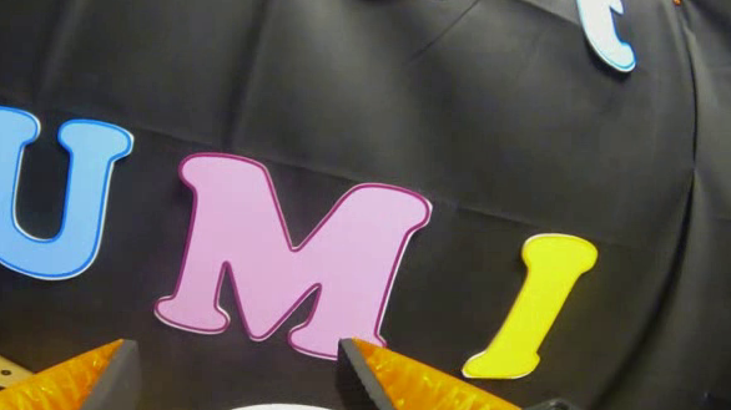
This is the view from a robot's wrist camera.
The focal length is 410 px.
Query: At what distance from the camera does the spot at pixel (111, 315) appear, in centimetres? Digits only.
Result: 51.5
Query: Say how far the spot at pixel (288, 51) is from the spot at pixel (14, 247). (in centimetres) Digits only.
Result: 57.2
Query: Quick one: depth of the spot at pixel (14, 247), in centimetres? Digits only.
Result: 45.9
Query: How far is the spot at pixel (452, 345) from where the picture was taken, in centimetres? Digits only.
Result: 59.0
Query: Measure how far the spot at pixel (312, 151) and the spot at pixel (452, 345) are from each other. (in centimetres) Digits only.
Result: 40.1
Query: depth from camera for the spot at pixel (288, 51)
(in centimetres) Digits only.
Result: 50.3
